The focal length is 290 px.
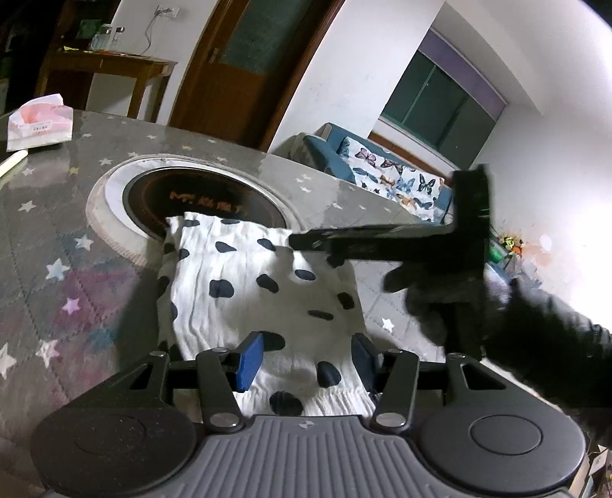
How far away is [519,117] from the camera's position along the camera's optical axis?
267.2 cm

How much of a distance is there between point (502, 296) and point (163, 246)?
328 millimetres

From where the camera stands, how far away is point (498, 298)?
22.0cm

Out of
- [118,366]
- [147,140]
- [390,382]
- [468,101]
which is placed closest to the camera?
[390,382]

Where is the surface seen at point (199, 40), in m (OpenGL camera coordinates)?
(-0.820, 1.719, -1.502)

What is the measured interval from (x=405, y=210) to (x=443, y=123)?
3.099 m

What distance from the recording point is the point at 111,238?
0.231m

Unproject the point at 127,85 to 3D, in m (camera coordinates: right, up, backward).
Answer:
(-1.412, 1.436, -1.539)

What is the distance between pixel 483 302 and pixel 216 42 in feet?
8.274

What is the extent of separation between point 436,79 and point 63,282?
12.439ft

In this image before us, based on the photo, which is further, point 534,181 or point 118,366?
point 534,181

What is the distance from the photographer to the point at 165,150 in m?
0.441

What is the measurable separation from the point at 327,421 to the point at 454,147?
413.5 centimetres

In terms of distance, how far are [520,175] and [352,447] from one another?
3.941 metres

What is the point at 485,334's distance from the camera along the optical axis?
233 millimetres

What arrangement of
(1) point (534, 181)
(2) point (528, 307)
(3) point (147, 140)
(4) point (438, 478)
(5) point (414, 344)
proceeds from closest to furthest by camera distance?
(4) point (438, 478) → (2) point (528, 307) → (5) point (414, 344) → (3) point (147, 140) → (1) point (534, 181)

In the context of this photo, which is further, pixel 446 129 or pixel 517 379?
pixel 446 129

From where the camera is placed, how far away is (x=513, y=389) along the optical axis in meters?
0.061

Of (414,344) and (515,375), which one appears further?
(414,344)

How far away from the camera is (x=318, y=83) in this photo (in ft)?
6.388

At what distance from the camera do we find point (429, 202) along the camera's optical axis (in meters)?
2.569

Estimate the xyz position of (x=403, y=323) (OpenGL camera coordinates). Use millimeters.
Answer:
(121, -68, -345)

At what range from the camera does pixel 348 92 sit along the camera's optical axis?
204.1 centimetres
